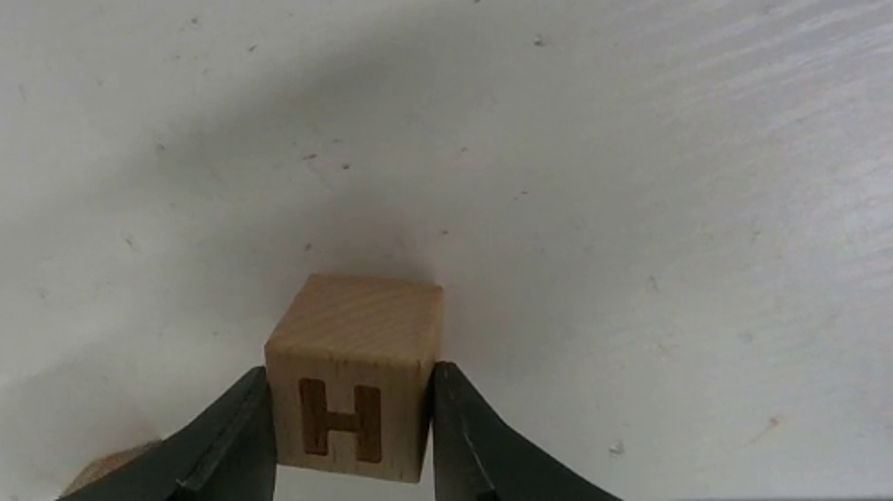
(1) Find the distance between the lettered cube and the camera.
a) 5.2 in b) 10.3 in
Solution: a
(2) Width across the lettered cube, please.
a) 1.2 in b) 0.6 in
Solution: a
